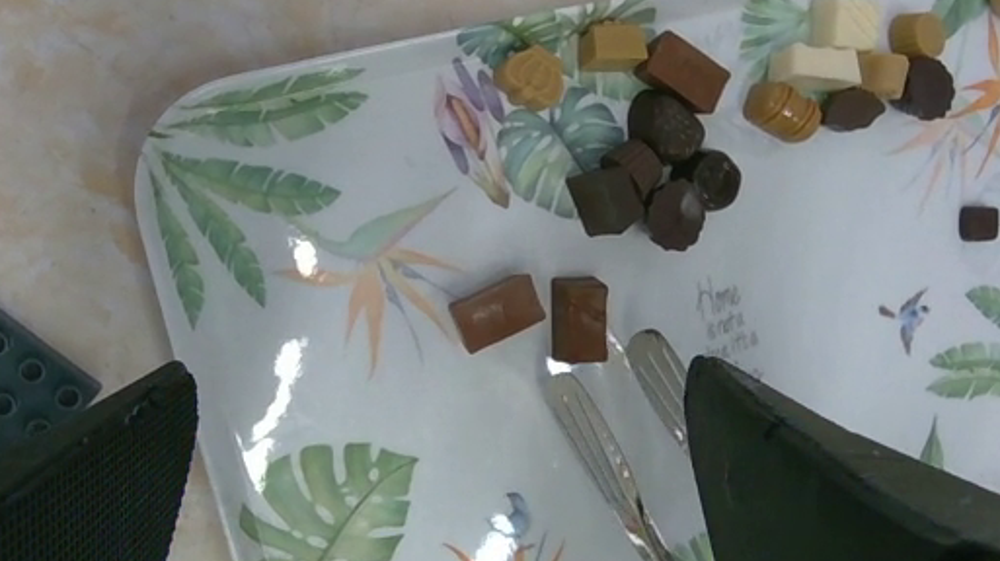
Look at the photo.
Which way should the leaf-print tray located at column 349, row 191 be pushed to move it toward the nearest side edge of the photo, right or left?
Answer:
Left.
To centre the leaf-print tray located at column 349, row 191 in the shot, which way should the camera pan, left or right?
Answer:
Left.
